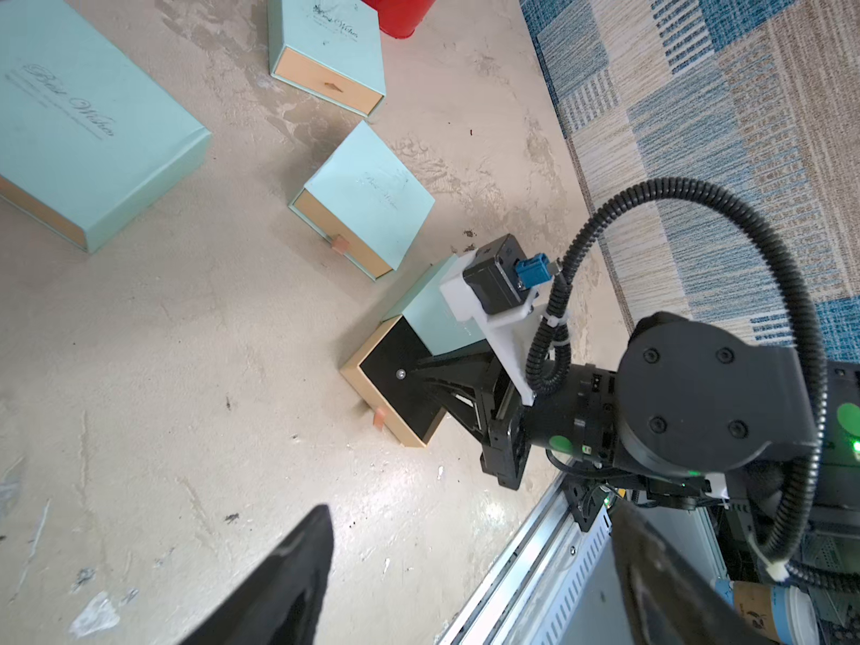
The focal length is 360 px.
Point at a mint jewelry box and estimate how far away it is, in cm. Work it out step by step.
Position in the image: (325, 34)
Endpoints: (269, 58), (381, 58)
Size in the image = 381 - 269 = 112 px
Real size ~ 9.7 cm
Distance from the camera = focal length * real size / size in the image = 360 * 9.7 / 112 = 31.2 cm
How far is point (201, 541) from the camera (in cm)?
20.8
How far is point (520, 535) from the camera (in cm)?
39.3
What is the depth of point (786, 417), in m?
0.138
